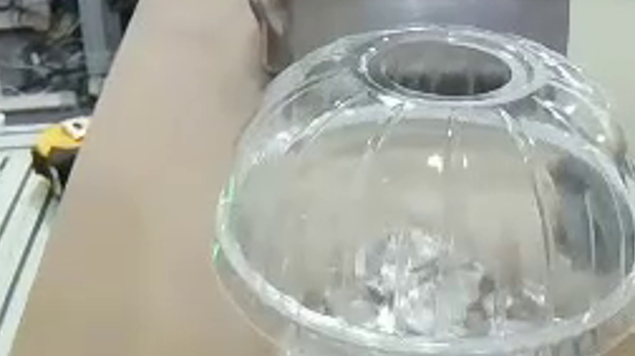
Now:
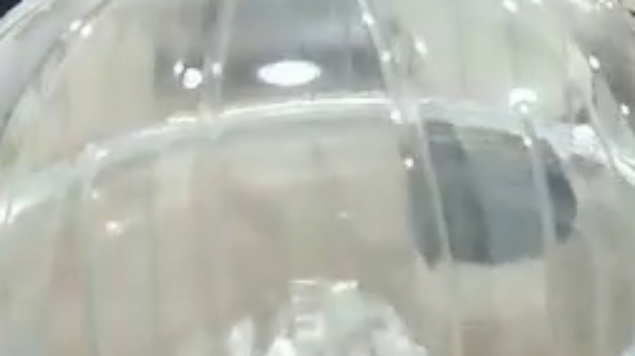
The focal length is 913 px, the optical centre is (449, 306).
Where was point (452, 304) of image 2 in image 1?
moved
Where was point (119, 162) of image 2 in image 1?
moved
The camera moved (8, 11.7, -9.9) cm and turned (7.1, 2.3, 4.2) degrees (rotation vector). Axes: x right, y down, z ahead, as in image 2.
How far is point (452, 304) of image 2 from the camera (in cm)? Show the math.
Match in image 1: it moved, so can't triangulate
Estimated depth ~ 7.3 cm
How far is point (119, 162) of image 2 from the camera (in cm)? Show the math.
Match in image 1: it moved, so can't triangulate
Estimated depth ~ 7.0 cm
